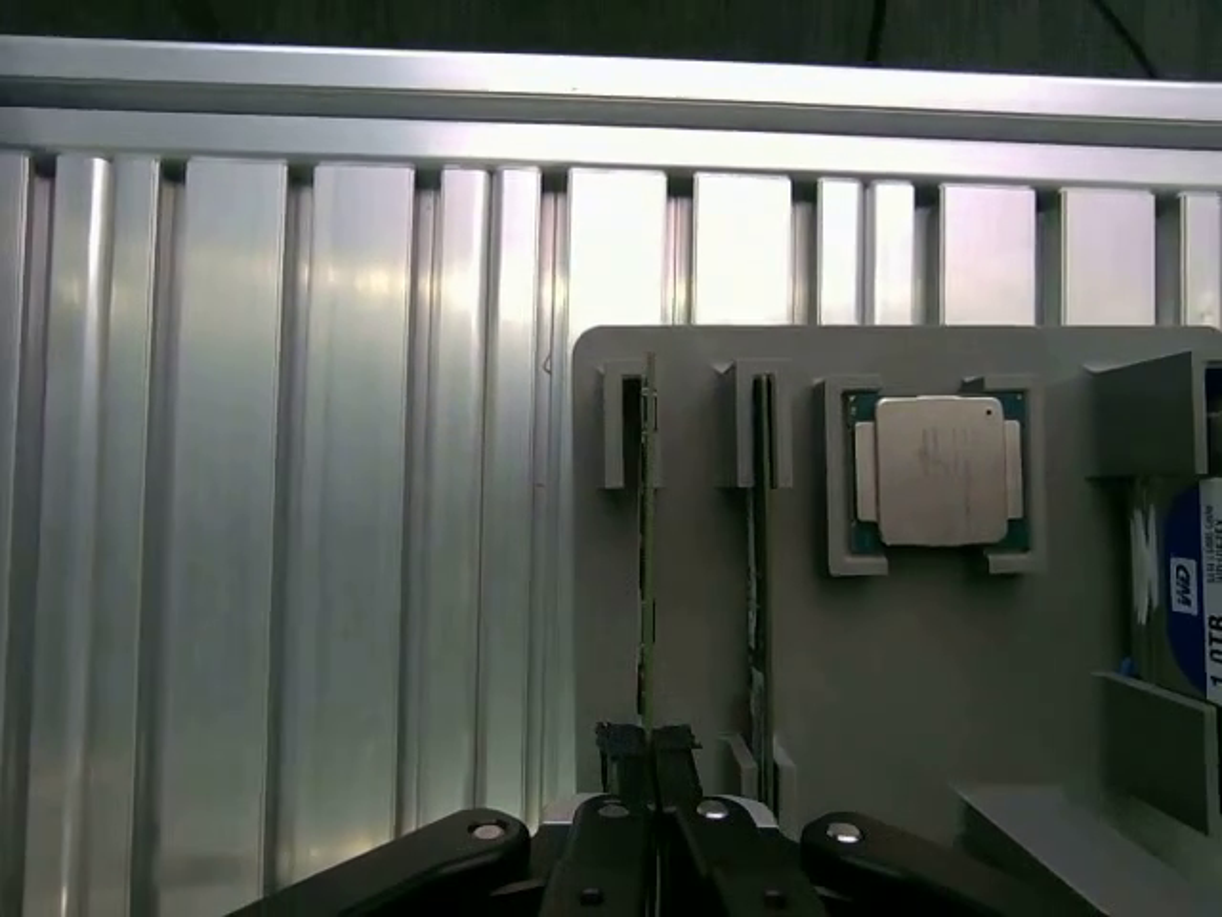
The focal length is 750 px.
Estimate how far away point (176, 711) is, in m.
0.23
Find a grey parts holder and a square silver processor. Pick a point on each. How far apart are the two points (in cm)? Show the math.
Grey parts holder: pixel (930, 667), depth ≈ 22.6 cm
Square silver processor: pixel (936, 488), depth ≈ 21.5 cm
Difference in the image plane ≈ 5.5 cm
Depth difference = 22.6 − 21.5 = 1.1 cm
Straight-line distance = √(difference in the image plane² + depth difference²) = √(5.5² + 1.1²) = 5.6 cm
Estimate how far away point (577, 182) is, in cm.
23.6
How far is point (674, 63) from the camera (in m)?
0.24
